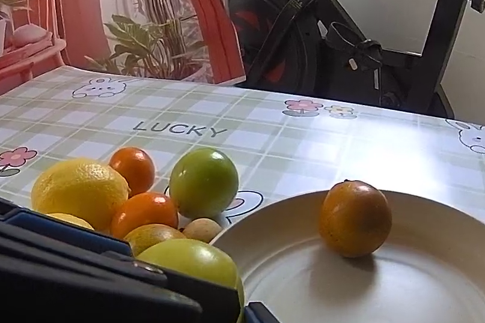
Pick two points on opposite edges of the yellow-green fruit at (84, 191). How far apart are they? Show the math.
True size ≈ 5.6 cm
Endpoints: (38, 177), (122, 204)
Size in the image = √((122 - 38)² + (204 - 177)²) = 88 px
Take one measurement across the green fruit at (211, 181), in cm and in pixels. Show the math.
True size ≈ 4.4 cm
Endpoints: (170, 185), (238, 179)
Size in the image = √((238 - 170)² + (185 - 179)²) = 68 px
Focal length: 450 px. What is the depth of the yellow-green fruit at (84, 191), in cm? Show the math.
Distance from the camera = focal length · true size / size in the image = 450 · 5.6 / 88 = 28.6 cm
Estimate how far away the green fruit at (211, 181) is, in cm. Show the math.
Distance from the camera = focal length · true size / size in the image = 450 · 4.4 / 68 = 29.1 cm
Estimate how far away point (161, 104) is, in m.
0.489
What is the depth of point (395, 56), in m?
0.918
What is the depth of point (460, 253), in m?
0.224
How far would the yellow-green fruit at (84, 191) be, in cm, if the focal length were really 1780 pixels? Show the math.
Distance from the camera = focal length · true size / size in the image = 1780 · 5.6 / 88 = 113.3 cm
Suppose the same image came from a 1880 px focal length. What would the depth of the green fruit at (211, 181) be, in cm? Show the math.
Distance from the camera = focal length · true size / size in the image = 1880 · 4.4 / 68 = 121.6 cm
